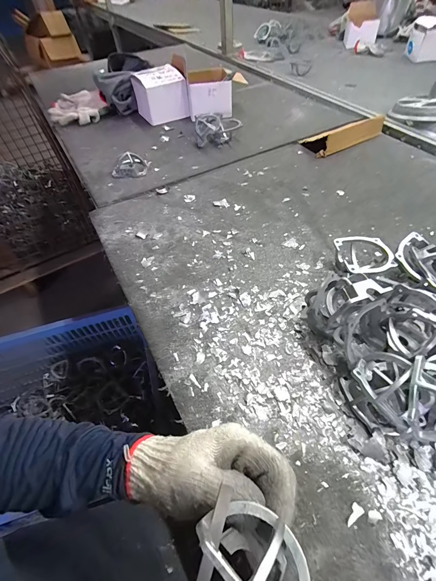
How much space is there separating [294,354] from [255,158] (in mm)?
578

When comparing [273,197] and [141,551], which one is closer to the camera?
[141,551]

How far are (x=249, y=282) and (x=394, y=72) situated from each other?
1.313 meters

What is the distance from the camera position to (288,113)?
940 millimetres

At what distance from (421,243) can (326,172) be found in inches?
13.04

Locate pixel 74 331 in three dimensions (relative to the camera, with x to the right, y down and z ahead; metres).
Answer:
(-0.469, 0.133, 0.935)

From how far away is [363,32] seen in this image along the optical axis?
1.371 meters

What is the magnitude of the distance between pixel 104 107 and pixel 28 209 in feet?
2.528

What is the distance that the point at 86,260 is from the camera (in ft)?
5.029

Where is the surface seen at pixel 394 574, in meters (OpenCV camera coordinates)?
(0.160, 0.257, 0.258)

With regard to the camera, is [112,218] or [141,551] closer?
[141,551]

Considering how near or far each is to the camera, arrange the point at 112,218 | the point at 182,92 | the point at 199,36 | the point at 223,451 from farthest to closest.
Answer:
the point at 199,36, the point at 182,92, the point at 112,218, the point at 223,451

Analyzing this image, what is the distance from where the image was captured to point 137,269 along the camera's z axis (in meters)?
0.521

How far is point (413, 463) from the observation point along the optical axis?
308mm

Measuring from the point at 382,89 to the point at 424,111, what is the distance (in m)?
0.412

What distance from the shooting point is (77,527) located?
37.8cm

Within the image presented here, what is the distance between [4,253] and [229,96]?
1215 millimetres

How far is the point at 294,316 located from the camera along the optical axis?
0.441 metres

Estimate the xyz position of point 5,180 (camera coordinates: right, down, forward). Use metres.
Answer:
(-1.131, -0.589, 1.524)

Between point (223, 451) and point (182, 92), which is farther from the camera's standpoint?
point (182, 92)

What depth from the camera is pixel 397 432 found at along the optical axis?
32.7cm

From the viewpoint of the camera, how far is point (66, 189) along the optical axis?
139.6 centimetres

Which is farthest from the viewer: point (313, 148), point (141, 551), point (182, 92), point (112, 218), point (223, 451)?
point (182, 92)
